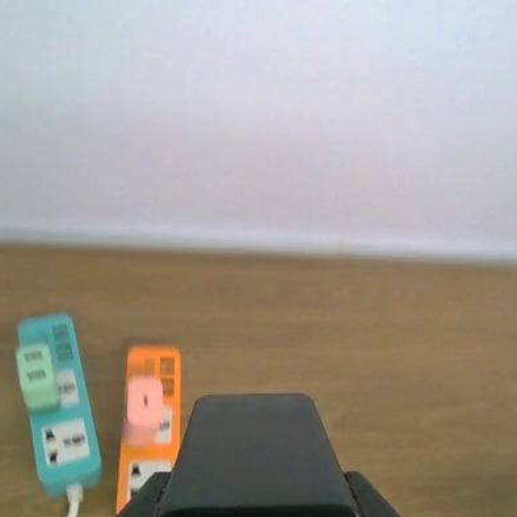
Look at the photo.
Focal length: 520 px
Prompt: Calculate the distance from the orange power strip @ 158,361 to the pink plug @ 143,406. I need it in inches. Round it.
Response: Just about 3 inches.

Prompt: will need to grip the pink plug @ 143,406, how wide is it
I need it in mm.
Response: About 28 millimetres across.

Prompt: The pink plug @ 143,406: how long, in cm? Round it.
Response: About 6 centimetres.

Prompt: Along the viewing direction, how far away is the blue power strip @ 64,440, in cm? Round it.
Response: It's roughly 42 centimetres from the lens.

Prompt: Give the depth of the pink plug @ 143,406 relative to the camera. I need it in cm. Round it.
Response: Maybe 40 centimetres.

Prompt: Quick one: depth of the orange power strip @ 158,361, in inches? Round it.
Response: 19 inches or so.

